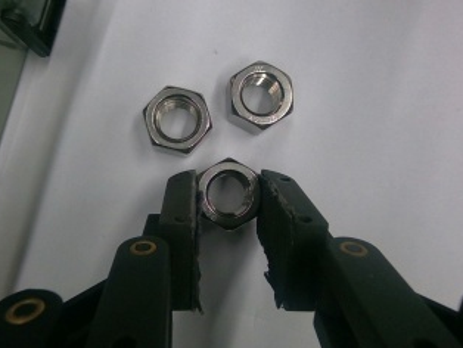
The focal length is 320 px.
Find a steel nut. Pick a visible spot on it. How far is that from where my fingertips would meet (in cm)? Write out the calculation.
Where the fingertips would meet: at (227, 198), depth ~ 11.4 cm
Steel nut: at (229, 220), depth ~ 9.0 cm
Ahead = object depth - fingertip depth = 9.0 - 11.4 = -2.4 cm
Right of the fingertips ~ -0.2 cm
Down from the fingertips ~ 0.5 cm
Total distance = sqrt(ahead**2 + right**2 + down**2) = sqrt((-2.4)**2 + (-0.2)**2 + 0.5**2) = 2.5 cm
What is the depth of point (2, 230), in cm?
11.0
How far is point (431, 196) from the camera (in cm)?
12.1
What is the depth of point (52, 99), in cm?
11.3
